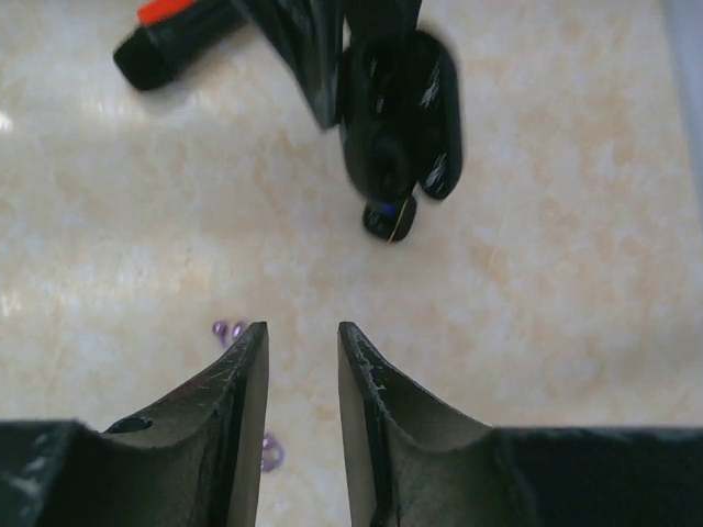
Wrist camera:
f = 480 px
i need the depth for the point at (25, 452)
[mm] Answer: 31 mm
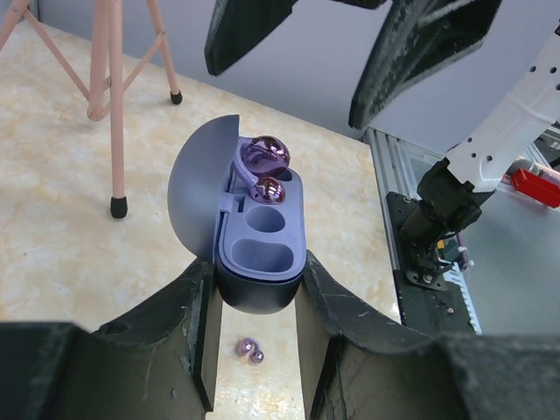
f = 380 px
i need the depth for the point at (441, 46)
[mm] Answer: 152 mm
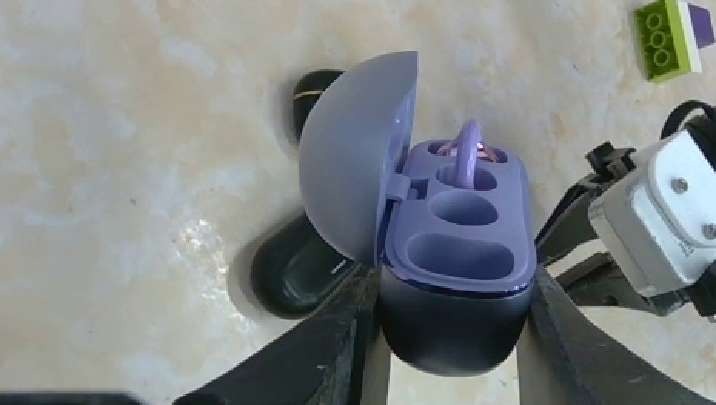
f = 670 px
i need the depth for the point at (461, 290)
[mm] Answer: 105 mm
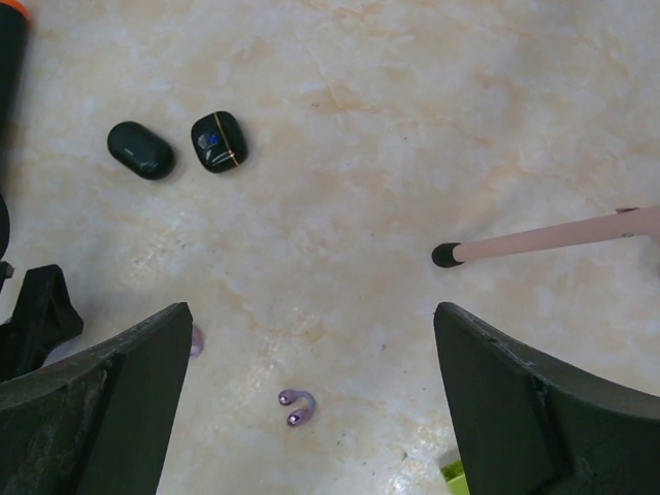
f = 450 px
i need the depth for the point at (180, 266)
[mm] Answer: 389 mm
